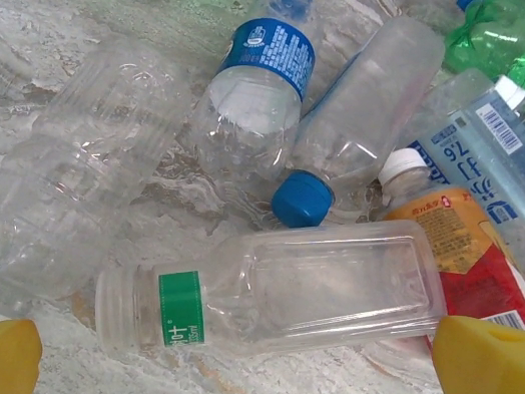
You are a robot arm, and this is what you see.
In pixel coordinates with the origin at the top-left and y increasing downward, which has the larger y value: the blue cap located at [303, 200] or the green label located at [180, 298]? the green label
To line the blue cap located at [303, 200] up horizontally with the green label located at [180, 298] in the image, which way should it slide, left or right? left
Suppose a calibration error shifted a marker from the green label located at [180, 298] to the blue cap located at [303, 200]. In which direction is the shift, right or left? right
